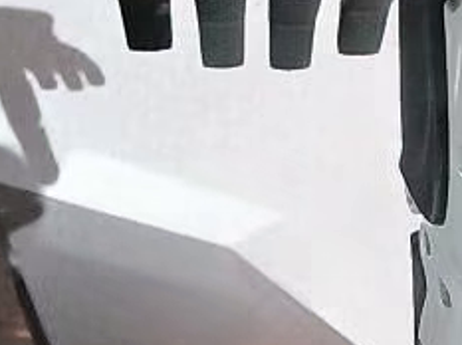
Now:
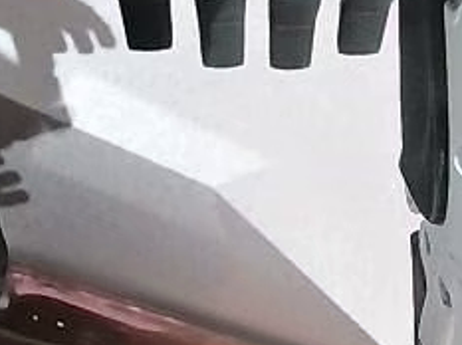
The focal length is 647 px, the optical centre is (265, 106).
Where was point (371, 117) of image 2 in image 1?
[376, 154]
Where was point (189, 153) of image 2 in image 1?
[203, 216]
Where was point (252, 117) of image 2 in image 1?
[261, 171]
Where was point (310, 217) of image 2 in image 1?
[330, 262]
